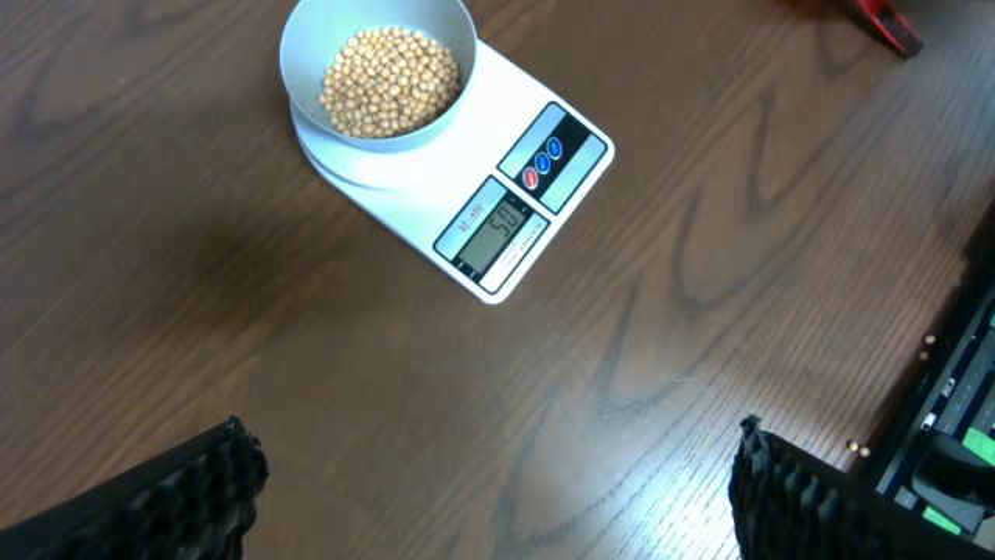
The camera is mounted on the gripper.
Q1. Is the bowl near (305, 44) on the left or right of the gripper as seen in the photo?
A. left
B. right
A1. A.

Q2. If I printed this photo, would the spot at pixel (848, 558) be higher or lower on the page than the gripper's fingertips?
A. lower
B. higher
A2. A.

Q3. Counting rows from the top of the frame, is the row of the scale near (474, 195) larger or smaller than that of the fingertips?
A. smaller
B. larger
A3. A.

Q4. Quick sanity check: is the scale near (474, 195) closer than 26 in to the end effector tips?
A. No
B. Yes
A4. B.

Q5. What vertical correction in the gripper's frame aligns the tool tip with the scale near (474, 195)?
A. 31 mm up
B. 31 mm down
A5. B.

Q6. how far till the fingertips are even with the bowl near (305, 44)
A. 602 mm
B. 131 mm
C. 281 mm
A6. C.

